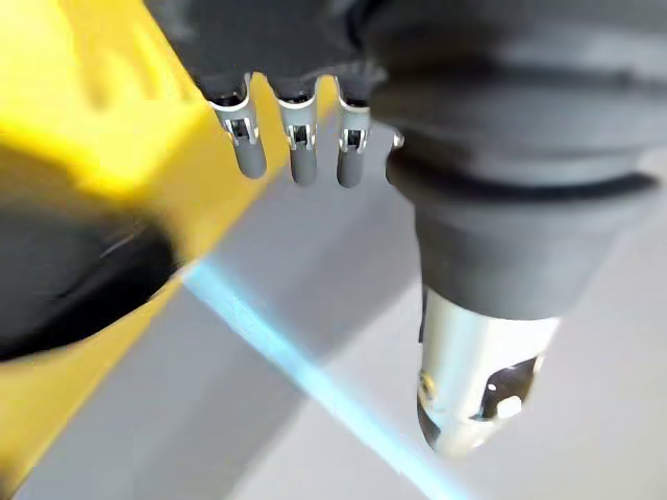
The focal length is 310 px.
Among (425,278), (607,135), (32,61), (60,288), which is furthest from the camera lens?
(60,288)

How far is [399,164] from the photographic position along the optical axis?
0.064 m

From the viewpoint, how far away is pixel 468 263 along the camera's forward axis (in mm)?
57

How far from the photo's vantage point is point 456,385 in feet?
0.236

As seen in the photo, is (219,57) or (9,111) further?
(9,111)

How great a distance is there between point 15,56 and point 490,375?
19.5 cm

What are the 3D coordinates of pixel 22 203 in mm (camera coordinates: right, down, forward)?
(-151, -27, 148)

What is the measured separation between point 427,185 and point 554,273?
0.026 meters

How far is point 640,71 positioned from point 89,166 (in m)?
0.222

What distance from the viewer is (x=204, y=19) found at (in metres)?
0.070

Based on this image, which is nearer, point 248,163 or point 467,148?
point 467,148

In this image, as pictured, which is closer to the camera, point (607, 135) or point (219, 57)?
point (607, 135)

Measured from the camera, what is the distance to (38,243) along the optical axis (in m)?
0.162

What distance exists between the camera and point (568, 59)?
0.038 m

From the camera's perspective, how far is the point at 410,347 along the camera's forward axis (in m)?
0.595

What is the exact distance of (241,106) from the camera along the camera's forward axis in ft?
0.463

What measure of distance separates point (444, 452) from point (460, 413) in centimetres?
2.5

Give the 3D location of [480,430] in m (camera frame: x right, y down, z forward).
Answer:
(0.033, 0.041, 0.076)

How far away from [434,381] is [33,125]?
0.193 m

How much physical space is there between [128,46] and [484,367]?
0.653ft

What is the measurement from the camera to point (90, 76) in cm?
14.4

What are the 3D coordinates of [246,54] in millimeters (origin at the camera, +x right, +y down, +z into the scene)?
(-24, -51, 78)

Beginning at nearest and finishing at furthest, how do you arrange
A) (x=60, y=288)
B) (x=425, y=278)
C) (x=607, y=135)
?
(x=607, y=135) → (x=425, y=278) → (x=60, y=288)
